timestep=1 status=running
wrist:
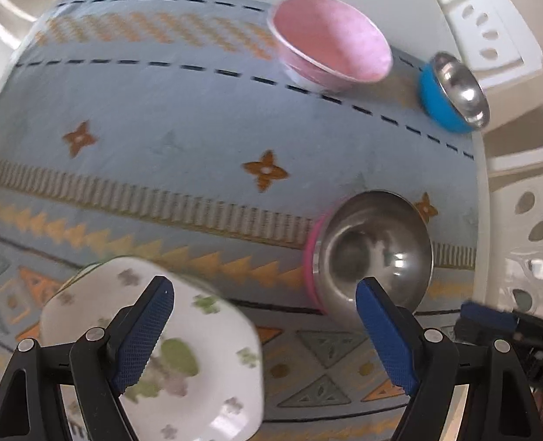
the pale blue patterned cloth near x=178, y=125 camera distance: 9.1 inches
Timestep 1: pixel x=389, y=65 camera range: 8.6 inches
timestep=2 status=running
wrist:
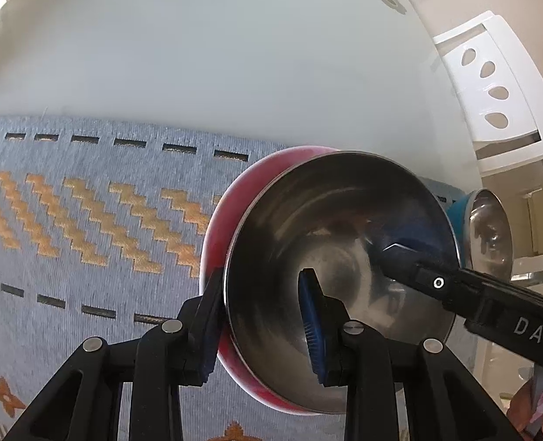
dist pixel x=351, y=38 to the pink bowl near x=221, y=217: 12.2 inches
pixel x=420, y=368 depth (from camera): 2.4 inches
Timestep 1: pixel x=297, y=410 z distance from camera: 8.7 inches
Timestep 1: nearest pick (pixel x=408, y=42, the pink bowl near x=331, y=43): the pink bowl near x=331, y=43
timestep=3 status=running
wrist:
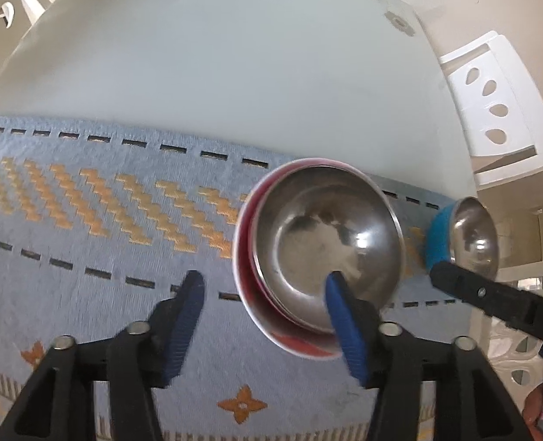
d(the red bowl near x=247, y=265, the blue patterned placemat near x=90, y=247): 5.5 inches
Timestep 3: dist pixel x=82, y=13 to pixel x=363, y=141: 17.3 inches
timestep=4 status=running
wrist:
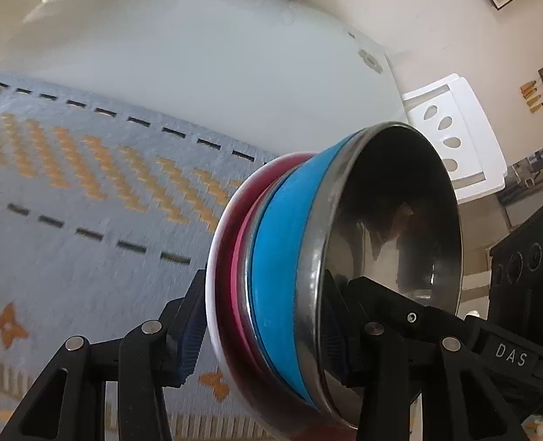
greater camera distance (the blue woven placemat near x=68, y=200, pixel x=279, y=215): the blue woven placemat near x=68, y=200
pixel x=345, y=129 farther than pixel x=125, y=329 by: 8.3 inches
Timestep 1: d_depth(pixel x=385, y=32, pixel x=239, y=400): 5.6 inches
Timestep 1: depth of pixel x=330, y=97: 10.6 inches
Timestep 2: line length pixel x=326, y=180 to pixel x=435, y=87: 14.3 inches
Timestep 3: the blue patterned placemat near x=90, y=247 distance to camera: 7.4 inches
